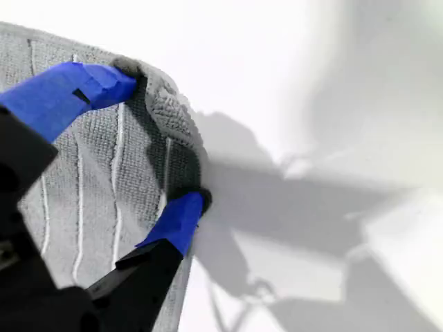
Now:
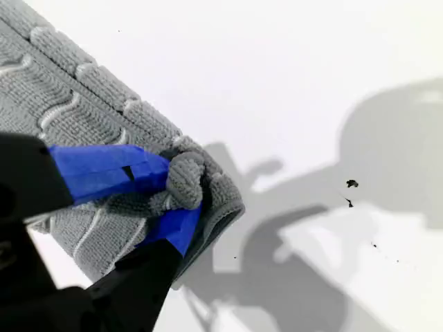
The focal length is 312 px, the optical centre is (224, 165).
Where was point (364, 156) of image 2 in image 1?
out of view
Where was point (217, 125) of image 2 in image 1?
out of view
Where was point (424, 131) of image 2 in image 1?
out of view
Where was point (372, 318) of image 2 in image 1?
out of view
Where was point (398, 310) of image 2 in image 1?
out of view
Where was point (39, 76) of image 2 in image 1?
out of view
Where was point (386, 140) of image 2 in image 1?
out of view
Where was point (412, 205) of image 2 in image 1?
out of view
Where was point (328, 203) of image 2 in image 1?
out of view
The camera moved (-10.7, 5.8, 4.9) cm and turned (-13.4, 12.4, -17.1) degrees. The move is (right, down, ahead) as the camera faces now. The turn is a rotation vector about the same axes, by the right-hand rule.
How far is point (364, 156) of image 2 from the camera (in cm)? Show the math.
Match in image 1: out of view, so can't triangulate
Estimated depth ≈ 12.4 cm
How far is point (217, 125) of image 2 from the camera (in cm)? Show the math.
Match in image 1: out of view, so can't triangulate
Estimated depth ≈ 13.6 cm
